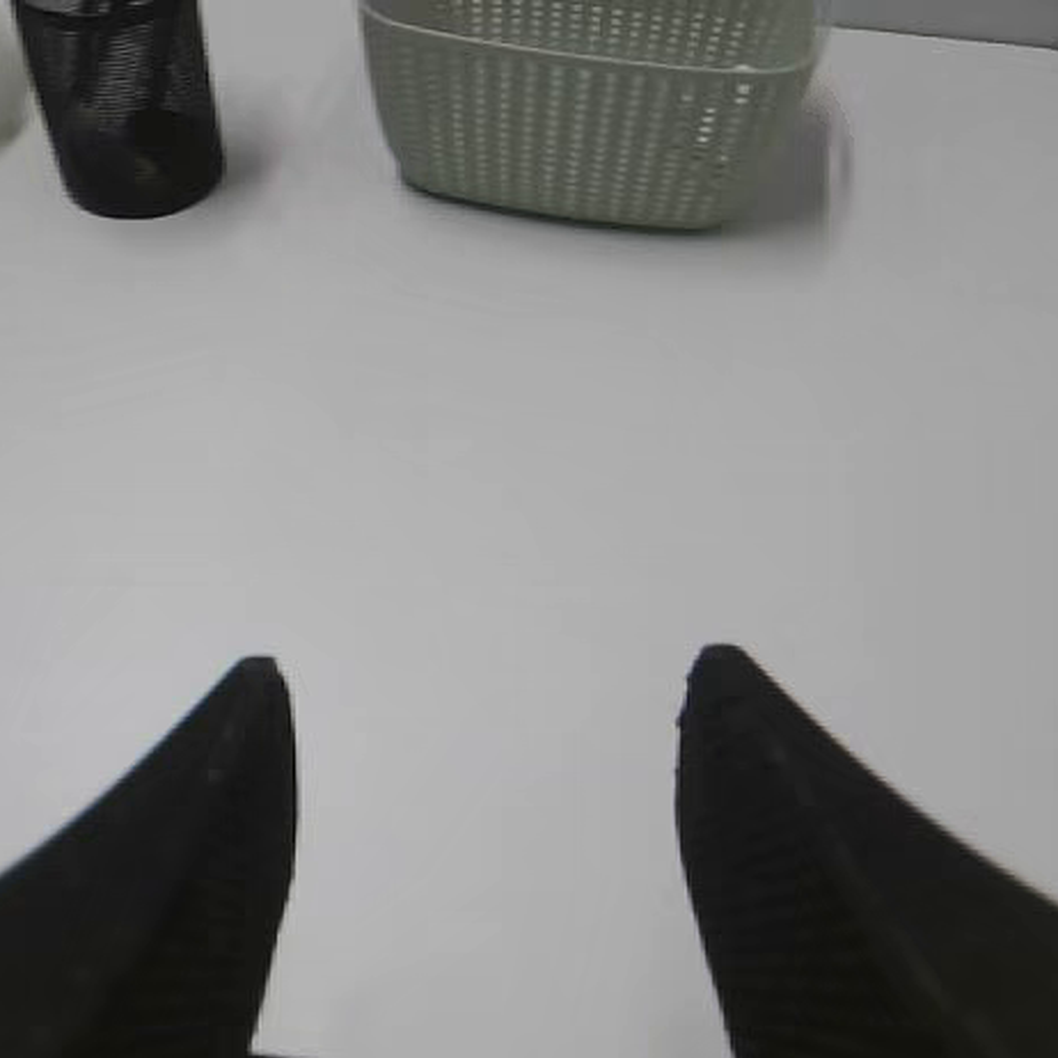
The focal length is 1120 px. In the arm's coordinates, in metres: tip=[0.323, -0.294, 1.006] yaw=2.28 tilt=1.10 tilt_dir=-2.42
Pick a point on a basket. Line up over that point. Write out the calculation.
Basket: pixel (582, 104)
Spot straight below the gripper: below the image
Gap right in the image ≈ 0.040 m
Gap up in the image ≈ 0.364 m
Image right, in the arm's axes = (cos(yaw), sin(yaw)) = (cos(2.28), sin(2.28)) = (-0.651, 0.759)
Image up, in the arm's axes = (-sin(yaw), cos(yaw)) = (-0.759, -0.651)
Move = gap right * image right + gap up * image up = 0.040 * (-0.651, 0.759) + 0.364 * (-0.759, -0.651) = (-0.302, -0.207) m
Target = tip + move = (0.323, -0.294) + (-0.302, -0.207) = (0.021, -0.501) m
Distance to move = sqrt((-0.302)^2 + (-0.207)^2) = 0.366 m
Lined up to begin with (within 0.02 m)? 0.366 >= 0.02, so no
